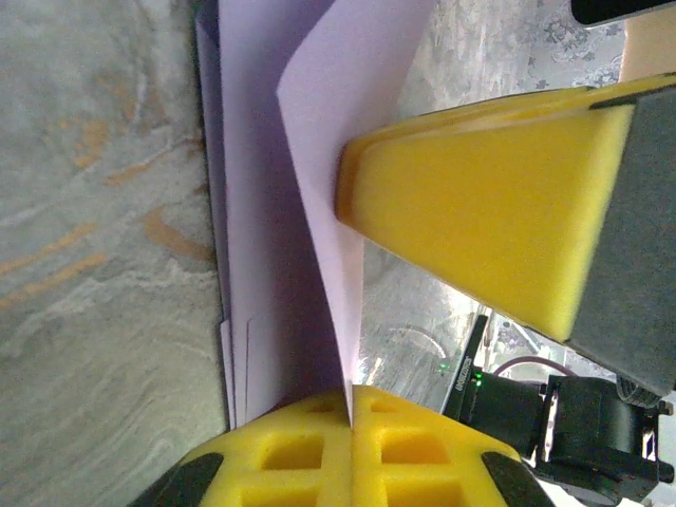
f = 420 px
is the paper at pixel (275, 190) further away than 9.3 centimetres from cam no
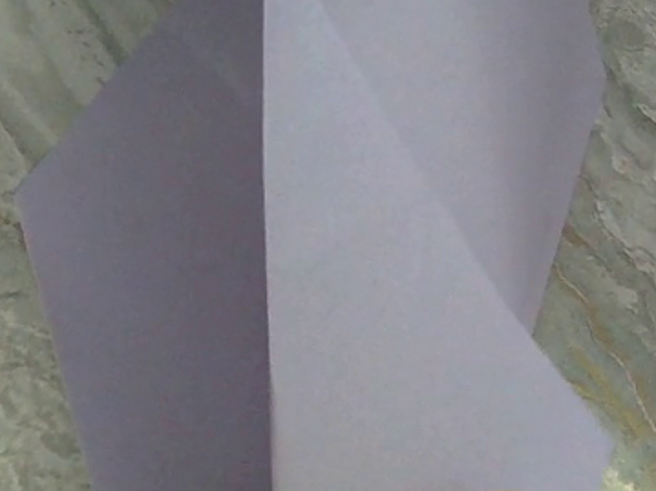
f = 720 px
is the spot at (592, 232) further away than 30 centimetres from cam no
